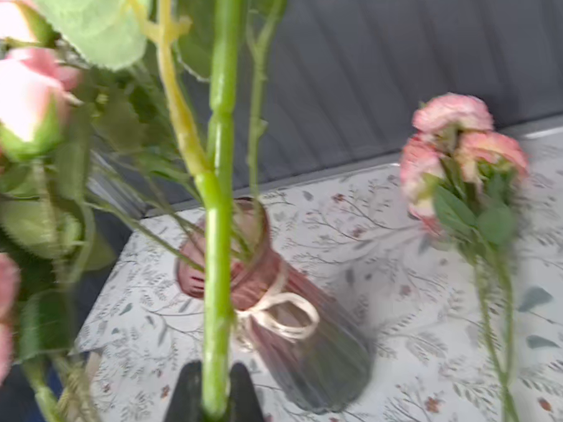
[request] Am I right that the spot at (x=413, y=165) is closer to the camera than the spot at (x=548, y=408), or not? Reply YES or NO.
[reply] NO
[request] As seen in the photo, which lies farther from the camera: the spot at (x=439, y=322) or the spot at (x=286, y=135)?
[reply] the spot at (x=286, y=135)
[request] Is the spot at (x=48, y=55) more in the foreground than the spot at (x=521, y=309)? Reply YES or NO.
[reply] YES
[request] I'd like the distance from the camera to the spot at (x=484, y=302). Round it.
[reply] approximately 46 cm
